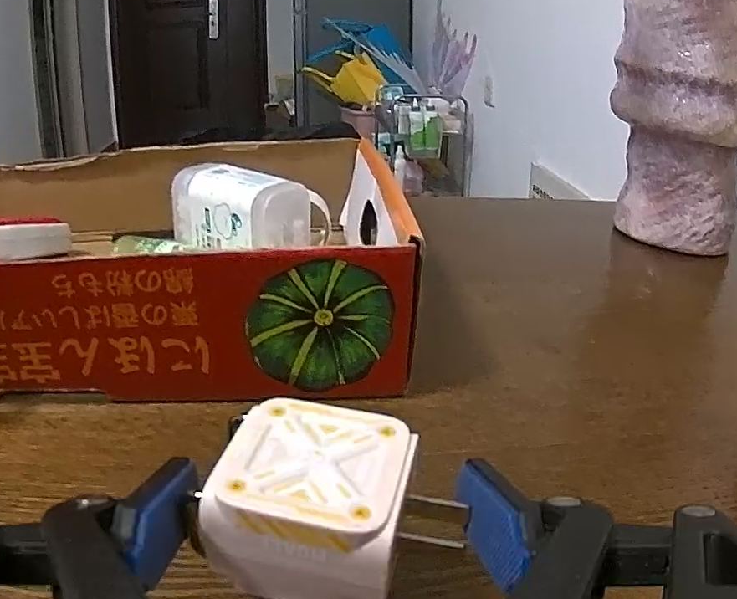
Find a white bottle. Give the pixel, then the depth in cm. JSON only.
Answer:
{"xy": [236, 214], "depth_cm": 34.4}

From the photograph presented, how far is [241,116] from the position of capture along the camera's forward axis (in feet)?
14.905

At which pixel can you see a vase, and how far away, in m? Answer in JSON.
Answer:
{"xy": [692, 97], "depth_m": 0.401}

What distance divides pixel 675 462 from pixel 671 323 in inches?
5.53

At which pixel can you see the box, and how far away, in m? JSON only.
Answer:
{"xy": [94, 340], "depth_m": 0.242}

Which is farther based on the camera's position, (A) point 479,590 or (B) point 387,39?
(B) point 387,39

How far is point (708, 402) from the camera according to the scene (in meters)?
0.270

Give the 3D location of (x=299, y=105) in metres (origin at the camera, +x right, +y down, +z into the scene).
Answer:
(-0.333, -0.968, 3.001)

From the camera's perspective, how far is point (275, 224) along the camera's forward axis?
13.70 inches

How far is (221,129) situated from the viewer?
4.556 metres

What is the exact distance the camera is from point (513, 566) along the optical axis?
9.8cm

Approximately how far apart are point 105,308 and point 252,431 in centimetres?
13.4

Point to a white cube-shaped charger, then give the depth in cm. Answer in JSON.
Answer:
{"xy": [307, 507], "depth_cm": 11.4}

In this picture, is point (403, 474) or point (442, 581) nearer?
point (403, 474)

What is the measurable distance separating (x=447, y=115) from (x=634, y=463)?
5.932ft

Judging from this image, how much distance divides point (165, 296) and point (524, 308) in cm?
21.3

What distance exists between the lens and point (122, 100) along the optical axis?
4.326 meters

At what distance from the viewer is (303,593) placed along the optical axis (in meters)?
0.117

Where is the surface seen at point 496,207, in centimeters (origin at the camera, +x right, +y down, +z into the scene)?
(11.6, -8.3, 55.1)

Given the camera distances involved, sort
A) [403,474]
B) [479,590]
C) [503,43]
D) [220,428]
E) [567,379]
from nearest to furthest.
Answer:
[403,474], [479,590], [220,428], [567,379], [503,43]

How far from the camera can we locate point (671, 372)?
0.971 ft
